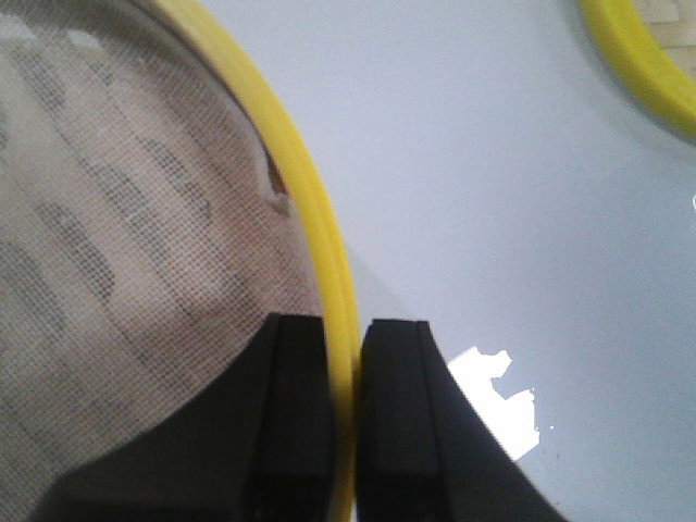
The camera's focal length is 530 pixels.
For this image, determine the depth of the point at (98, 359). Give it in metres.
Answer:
~0.155 m
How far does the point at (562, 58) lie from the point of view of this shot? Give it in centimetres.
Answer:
~29.4 cm
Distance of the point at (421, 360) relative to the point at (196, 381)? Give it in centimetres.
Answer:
~8.0 cm
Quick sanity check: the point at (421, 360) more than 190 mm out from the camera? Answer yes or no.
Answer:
no
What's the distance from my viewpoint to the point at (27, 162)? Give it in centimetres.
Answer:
~16.2 cm
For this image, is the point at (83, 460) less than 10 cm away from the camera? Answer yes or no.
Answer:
no
